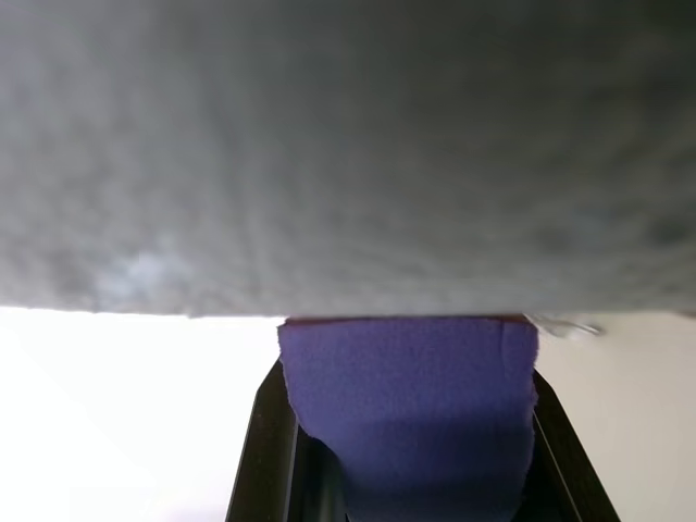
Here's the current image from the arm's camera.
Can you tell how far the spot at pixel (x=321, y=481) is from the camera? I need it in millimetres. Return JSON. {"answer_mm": 63}
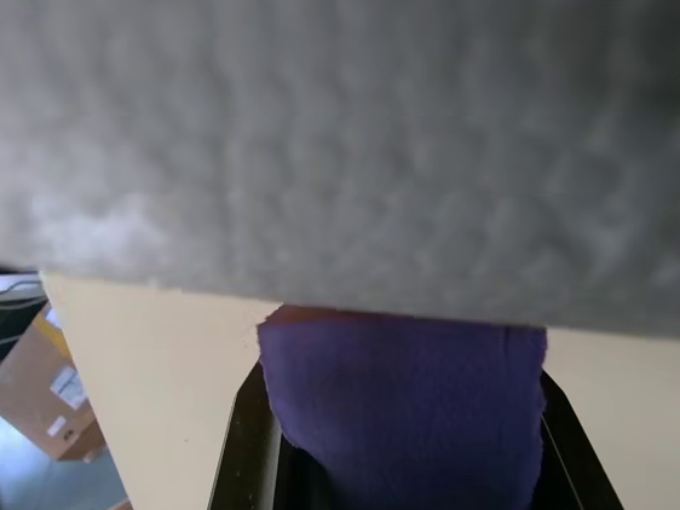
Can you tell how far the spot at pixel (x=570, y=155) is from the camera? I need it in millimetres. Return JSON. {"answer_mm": 40}
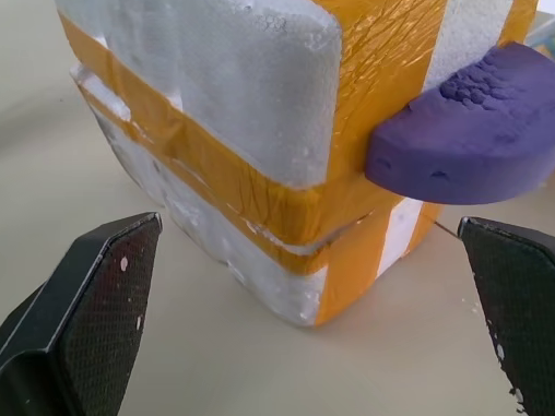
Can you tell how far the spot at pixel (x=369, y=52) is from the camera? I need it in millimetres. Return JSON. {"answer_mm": 112}
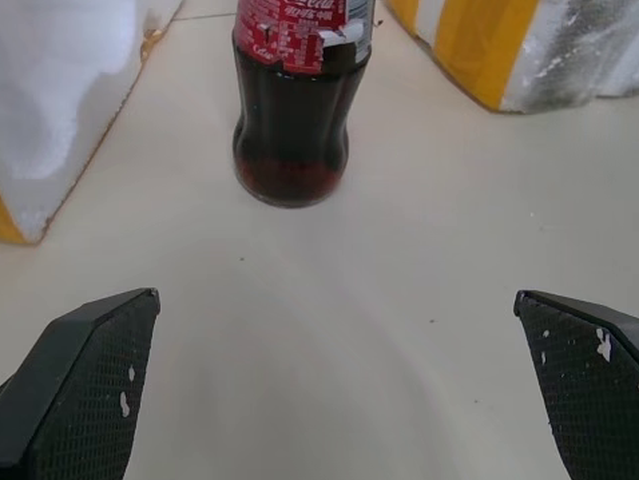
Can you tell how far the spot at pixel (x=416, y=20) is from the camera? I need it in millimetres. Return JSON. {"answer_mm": 351}
